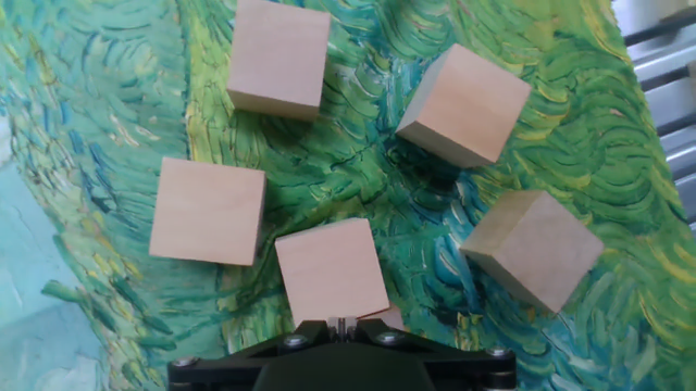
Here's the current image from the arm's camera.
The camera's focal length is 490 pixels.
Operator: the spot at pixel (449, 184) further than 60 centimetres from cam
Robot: No.
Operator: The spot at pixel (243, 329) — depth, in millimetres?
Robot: 348
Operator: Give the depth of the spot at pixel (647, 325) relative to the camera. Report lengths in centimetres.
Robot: 40
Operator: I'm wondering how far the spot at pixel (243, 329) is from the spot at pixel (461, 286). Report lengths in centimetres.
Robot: 17
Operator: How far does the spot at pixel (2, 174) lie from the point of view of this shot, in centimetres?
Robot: 33
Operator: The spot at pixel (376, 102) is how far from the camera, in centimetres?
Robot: 37
